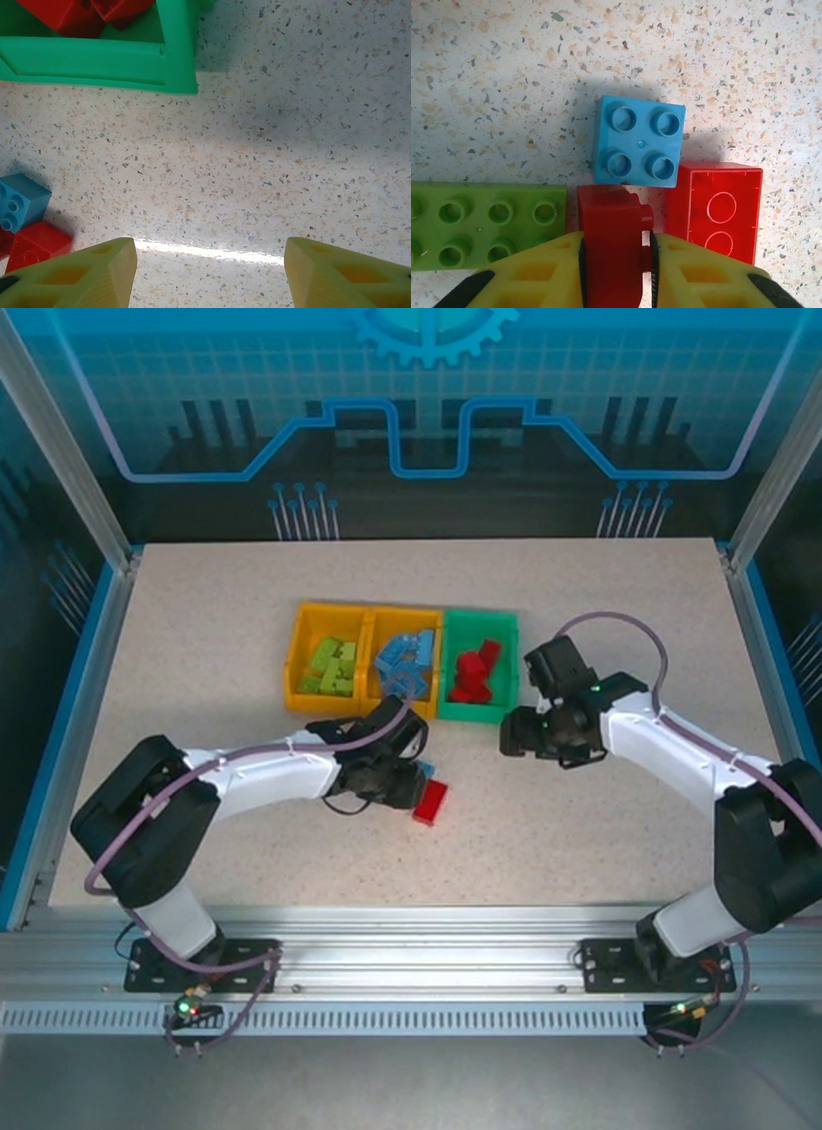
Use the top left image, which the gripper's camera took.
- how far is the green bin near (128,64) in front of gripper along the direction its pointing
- Approximately 2.4 in
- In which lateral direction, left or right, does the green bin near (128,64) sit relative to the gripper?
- Left
